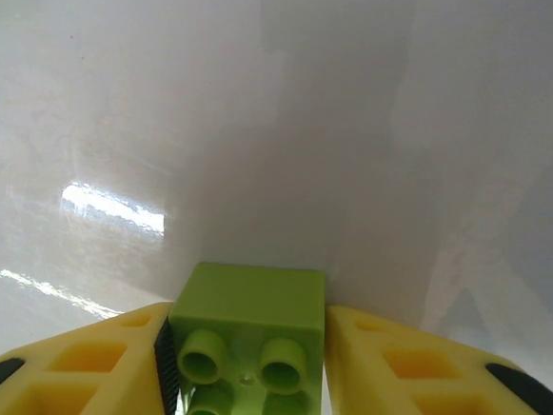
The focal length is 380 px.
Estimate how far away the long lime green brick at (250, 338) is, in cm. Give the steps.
Physical span ~ 3.1 cm
Opposite edges: (174, 338), (323, 338)
Apparent span = 323 - 174 = 149 px
Distance = focal length * physical span / apparent span = 380 * 3.1 / 149 = 7.9 cm
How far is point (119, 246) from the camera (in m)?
0.096
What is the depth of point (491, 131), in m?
0.069
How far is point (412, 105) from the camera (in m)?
0.070
